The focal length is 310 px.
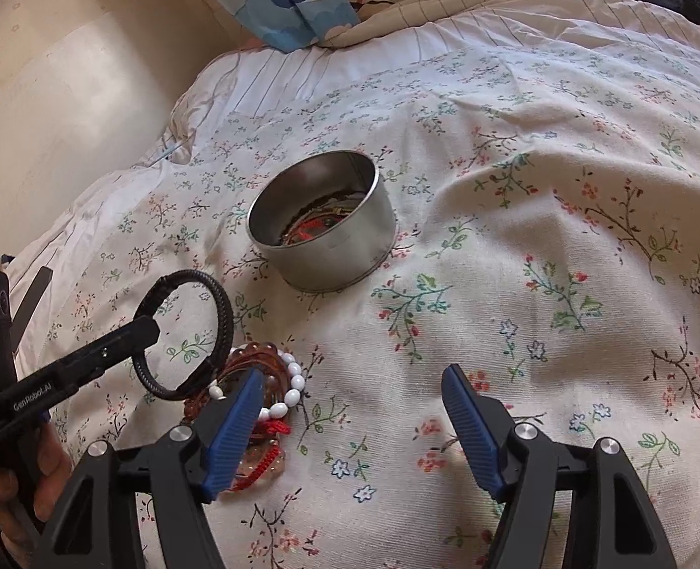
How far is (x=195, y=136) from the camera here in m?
0.580

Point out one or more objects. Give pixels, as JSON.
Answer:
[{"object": "plain cream wall", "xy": [50, 72]}]

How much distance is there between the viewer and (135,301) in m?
0.308

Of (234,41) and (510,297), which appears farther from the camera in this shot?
(234,41)

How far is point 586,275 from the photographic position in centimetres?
11.9

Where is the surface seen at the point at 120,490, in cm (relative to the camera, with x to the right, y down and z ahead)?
(-6.4, 5.6, 5.3)

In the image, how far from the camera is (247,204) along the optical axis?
0.313m

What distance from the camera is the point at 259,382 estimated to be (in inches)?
4.29

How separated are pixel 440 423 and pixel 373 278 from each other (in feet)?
0.343

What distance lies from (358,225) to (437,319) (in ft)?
0.232

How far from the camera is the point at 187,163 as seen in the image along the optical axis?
0.571m

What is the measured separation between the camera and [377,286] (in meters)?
0.185

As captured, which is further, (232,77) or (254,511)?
(232,77)

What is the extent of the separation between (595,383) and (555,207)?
0.318 feet

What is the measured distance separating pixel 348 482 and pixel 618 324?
0.142 m

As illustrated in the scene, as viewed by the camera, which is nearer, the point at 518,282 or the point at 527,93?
the point at 518,282

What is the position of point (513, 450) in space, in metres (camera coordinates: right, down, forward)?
(0.043, 0.043, 0.065)

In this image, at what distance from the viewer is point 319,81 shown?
596mm
